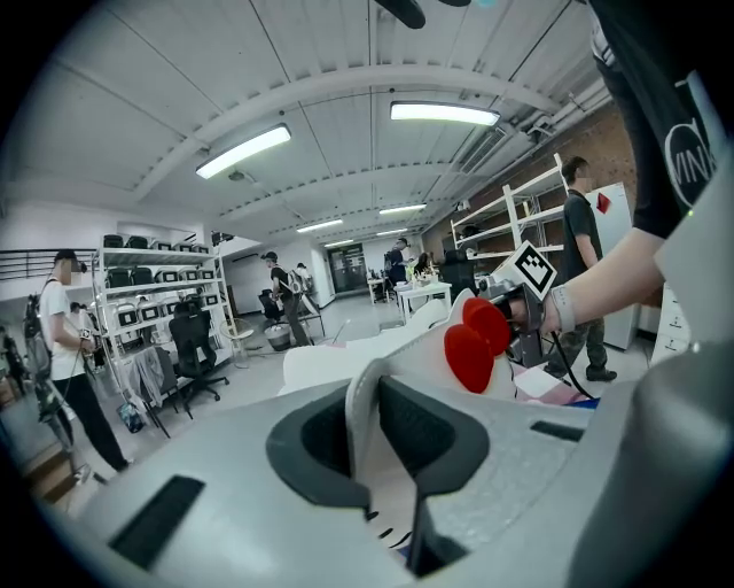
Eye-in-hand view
Going by depth from the camera, is the point at (237, 400) the nearer one relative to the point at (343, 180)?
A. No
B. Yes
B

Quick check: how far is the point at (310, 219) from the point at (237, 400)?
A. 13.8 m
B. 24.4 m
C. 7.8 m
D. 4.4 m
D

Find the depth of the point at (254, 348).
A. 1.5 m
B. 0.7 m
C. 3.0 m
C

